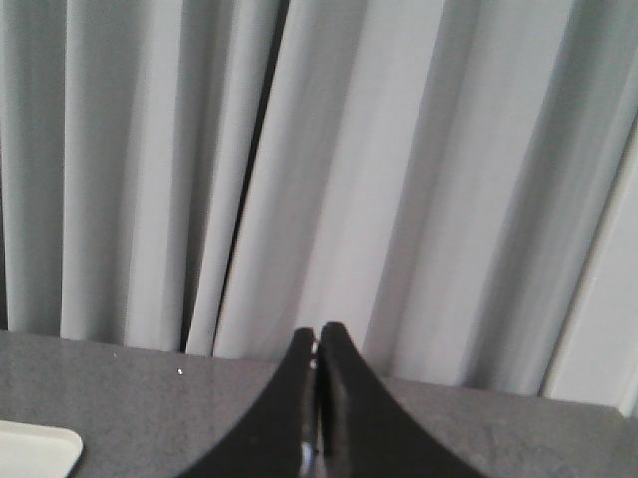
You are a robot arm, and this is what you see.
How far into the scene is pixel (260, 90), counting from the camera? Roughly is fine.
Answer: ~0.67 metres
How far into the scene is pixel (166, 62), counting from the camera? Roughly is fine.
Answer: ~0.63 metres
How far into the scene is pixel (609, 354), counting from the camera? Roughly is fine.
Answer: ~0.76 metres
How far into the scene is pixel (565, 371), counting from the camera? Roughly is fine.
Answer: ~0.77 metres
How far into the scene is pixel (17, 460), counting from the camera? Roughly is fine.
Answer: ~0.54 metres
How far into the scene is pixel (120, 179), counting from the camera? Roughly is fine.
Answer: ~0.73 metres
Find the depth of pixel (103, 137). Roughly is fine.
Answer: ~0.70 metres
Estimate the true distance between pixel (103, 137) and pixel (166, 62). Roughly is fine.
Answer: ~0.15 metres
